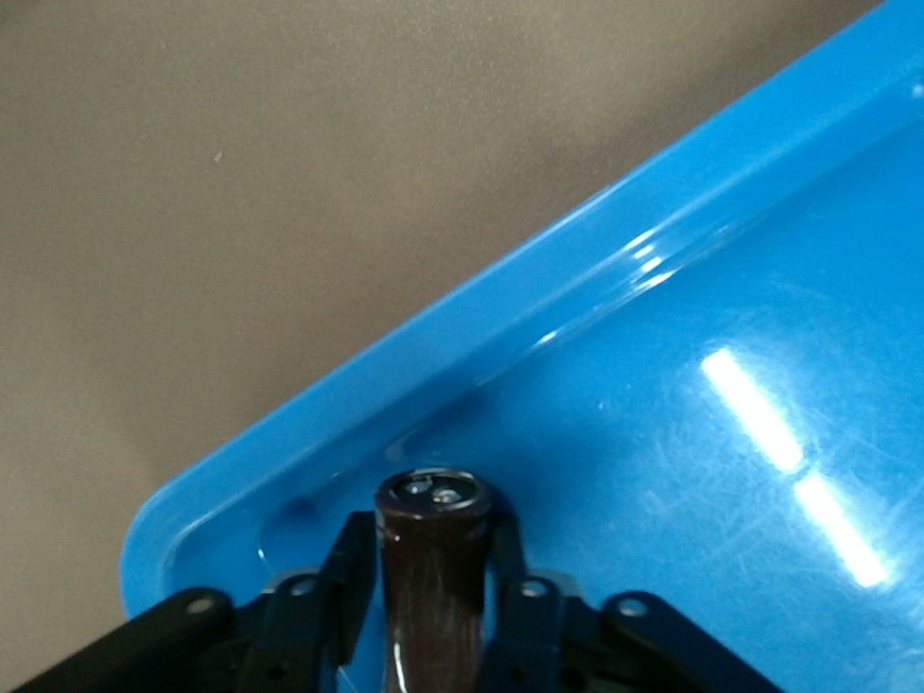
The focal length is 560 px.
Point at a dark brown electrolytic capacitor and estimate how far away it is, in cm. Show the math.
Location: (430, 508)
Endpoints: (384, 581), (484, 581)
Span in the image = 484 − 384 = 100 px
Real span ≈ 2.4 cm
Depth = focal length × real span / span in the image = 560 × 2.4 / 100 = 13.4 cm
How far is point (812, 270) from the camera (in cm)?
13.1
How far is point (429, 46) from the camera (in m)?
0.14
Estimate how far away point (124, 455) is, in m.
0.17
